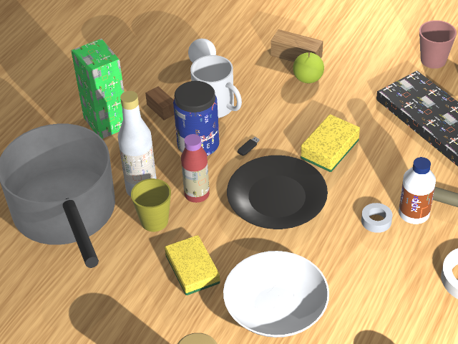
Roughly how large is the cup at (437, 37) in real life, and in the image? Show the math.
Actual size ≈ 10.0 cm
Endpoints: (437, 20), (437, 67)
Size in the image = 67 - 20 = 47 px
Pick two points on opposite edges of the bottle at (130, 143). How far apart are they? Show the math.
Actual size ≈ 5.9 cm
Endpoints: (118, 145), (151, 140)
Size in the image = √((151 - 118)² + (145 - 140)²) = 33 px
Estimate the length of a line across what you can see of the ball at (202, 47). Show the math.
Actual size ≈ 5.6 cm
Endpoints: (188, 53), (213, 44)
Size in the image = √((213 - 188)² + (53 - 44)²) = 27 px
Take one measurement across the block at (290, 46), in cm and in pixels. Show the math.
Actual size ≈ 11.3 cm
Endpoints: (270, 41), (321, 55)
Size in the image = √((321 - 270)² + (55 - 41)²) = 53 px
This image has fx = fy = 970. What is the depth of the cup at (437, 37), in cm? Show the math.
Depth = focal length × actual size / size in the image = 970 × 10.0 / 47 = 206.4 cm
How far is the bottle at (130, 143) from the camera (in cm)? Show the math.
Depth = focal length × actual size / size in the image = 970 × 5.9 / 33 = 173.4 cm
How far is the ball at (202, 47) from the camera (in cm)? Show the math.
Depth = focal length × actual size / size in the image = 970 × 5.6 / 27 = 201.2 cm
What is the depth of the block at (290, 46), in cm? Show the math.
Depth = focal length × actual size / size in the image = 970 × 11.3 / 53 = 206.8 cm
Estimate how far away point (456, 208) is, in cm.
179.0
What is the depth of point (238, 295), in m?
1.652
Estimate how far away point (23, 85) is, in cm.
206.6
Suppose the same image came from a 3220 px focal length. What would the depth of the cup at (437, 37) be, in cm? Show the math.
Depth = focal length × actual size / size in the image = 3220 × 10.0 / 47 = 685.1 cm
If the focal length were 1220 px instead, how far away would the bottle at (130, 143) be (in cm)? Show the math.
Depth = focal length × actual size / size in the image = 1220 × 5.9 / 33 = 218.1 cm
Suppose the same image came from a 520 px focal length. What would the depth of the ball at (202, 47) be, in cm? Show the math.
Depth = focal length × actual size / size in the image = 520 × 5.6 / 27 = 107.9 cm
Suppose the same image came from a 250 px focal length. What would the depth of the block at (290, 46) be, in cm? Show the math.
Depth = focal length × actual size / size in the image = 250 × 11.3 / 53 = 53.3 cm
